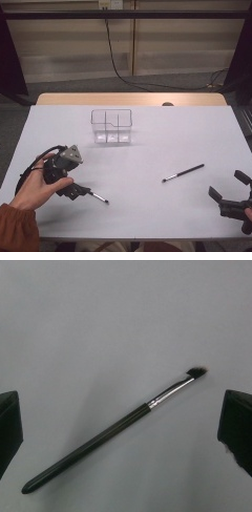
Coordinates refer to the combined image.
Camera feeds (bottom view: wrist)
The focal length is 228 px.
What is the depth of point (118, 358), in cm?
17.7
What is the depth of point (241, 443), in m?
0.082
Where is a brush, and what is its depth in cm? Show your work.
Pixel: (115, 428)
Edge pixels: (22, 492), (202, 368)
Size in the image = √((202 − 22)² + (492 − 368)²) = 219 px
Physical size ≈ 15.7 cm
Distance from the camera = focal length × physical size / size in the image = 228 × 15.7 / 219 = 16.3 cm
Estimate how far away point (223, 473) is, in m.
0.156
